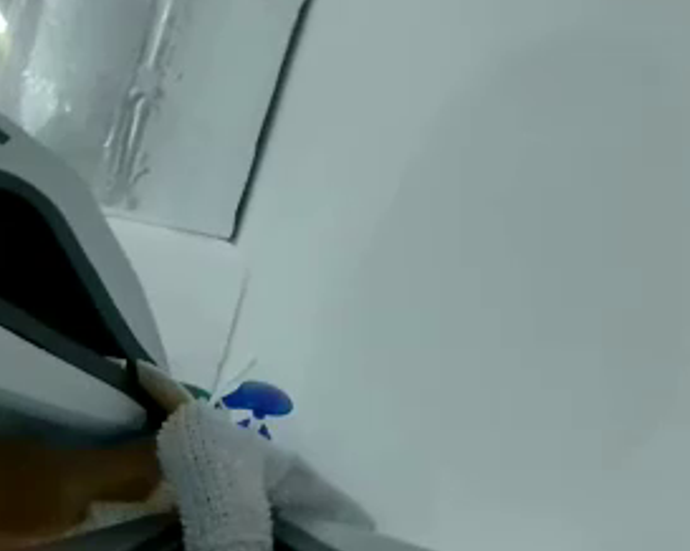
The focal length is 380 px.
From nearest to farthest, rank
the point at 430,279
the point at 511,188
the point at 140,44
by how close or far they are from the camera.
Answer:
the point at 511,188, the point at 430,279, the point at 140,44

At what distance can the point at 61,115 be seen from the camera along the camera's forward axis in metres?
0.370

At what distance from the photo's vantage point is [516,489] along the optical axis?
20.5 cm

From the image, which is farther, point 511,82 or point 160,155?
point 160,155

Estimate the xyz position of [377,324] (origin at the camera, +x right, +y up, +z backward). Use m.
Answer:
(0.028, -0.040, -0.319)

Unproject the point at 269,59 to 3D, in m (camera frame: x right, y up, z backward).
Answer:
(-0.093, 0.307, -0.498)

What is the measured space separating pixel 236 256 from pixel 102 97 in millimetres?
279

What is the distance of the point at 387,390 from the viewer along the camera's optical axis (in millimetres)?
294

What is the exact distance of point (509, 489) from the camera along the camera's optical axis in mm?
208

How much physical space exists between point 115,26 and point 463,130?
42.1cm

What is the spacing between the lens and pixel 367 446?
0.292m

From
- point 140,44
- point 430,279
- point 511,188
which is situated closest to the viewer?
point 511,188

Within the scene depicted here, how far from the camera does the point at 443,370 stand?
0.265 m

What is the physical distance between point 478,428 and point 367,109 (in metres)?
0.305

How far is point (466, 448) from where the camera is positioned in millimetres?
236

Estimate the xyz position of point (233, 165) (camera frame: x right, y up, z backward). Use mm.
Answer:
(-153, 161, -520)

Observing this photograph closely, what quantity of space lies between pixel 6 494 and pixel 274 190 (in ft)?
1.497

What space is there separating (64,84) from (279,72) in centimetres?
29.2

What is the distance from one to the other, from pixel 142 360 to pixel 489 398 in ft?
0.690

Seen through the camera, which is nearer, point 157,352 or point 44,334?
point 44,334

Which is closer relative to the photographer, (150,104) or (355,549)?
(355,549)

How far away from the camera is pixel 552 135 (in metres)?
0.240

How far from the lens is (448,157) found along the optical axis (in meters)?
0.299
